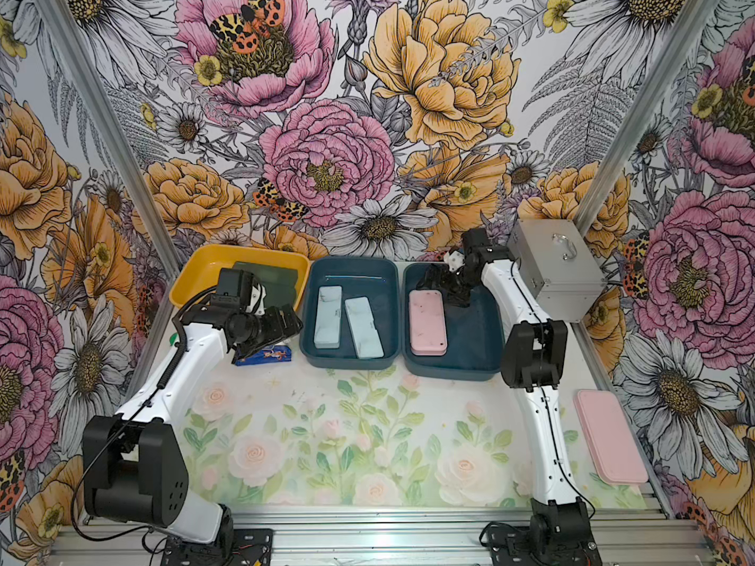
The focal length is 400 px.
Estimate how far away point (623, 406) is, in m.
0.99
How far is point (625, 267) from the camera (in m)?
0.98
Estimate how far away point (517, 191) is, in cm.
108.4
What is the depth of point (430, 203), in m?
1.11
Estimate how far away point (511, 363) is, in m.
0.73
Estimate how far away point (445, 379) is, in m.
0.99
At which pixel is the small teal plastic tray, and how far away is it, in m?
(322, 271), 1.134 m
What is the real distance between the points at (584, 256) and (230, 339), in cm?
91.6
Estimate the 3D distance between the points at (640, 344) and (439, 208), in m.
0.59
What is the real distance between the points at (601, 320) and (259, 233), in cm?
98.2
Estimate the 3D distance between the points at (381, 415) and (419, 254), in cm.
54.2
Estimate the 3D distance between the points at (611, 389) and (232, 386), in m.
0.96
